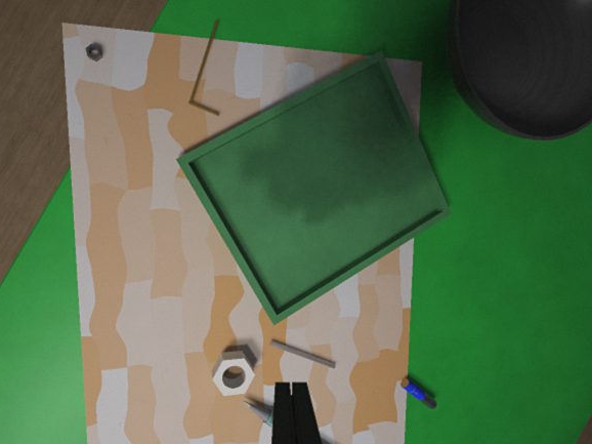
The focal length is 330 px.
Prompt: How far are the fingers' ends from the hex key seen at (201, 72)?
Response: About 255 millimeters straight-line.

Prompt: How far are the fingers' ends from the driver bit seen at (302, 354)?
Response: About 178 millimeters straight-line.

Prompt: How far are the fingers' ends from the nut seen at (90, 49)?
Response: About 284 millimeters straight-line.

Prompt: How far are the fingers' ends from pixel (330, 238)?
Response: About 189 millimeters straight-line.

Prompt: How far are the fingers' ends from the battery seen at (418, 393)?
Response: About 256 millimeters straight-line.

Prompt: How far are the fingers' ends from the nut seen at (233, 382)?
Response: About 173 millimeters straight-line.

